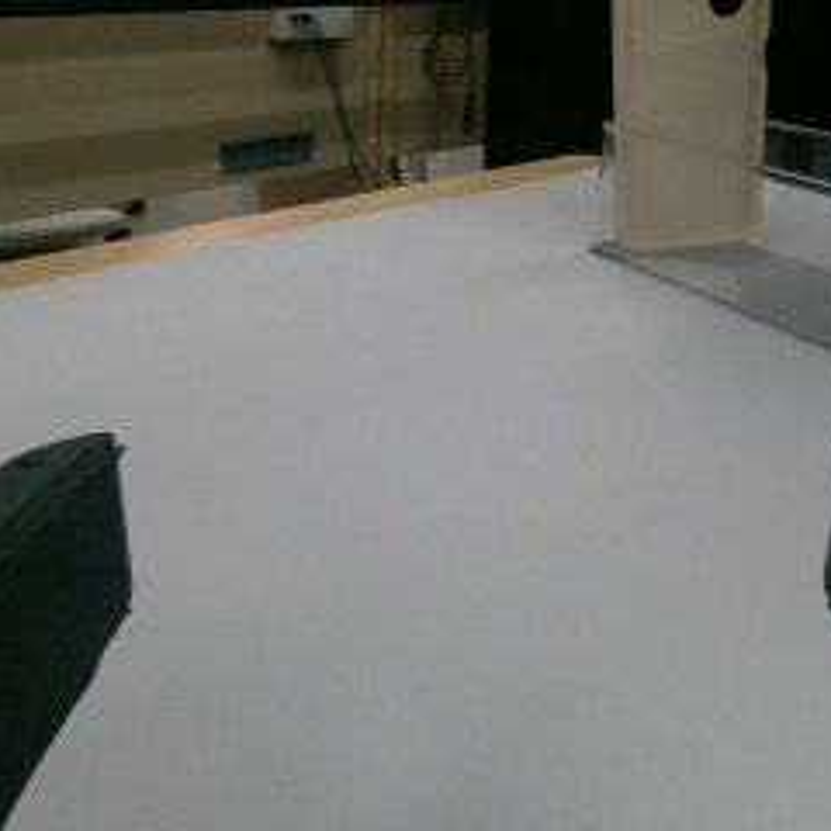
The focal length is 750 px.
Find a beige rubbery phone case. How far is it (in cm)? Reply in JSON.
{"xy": [687, 50], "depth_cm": 41.3}
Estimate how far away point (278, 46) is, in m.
1.45
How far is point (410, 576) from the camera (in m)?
0.22
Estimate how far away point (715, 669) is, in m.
0.19
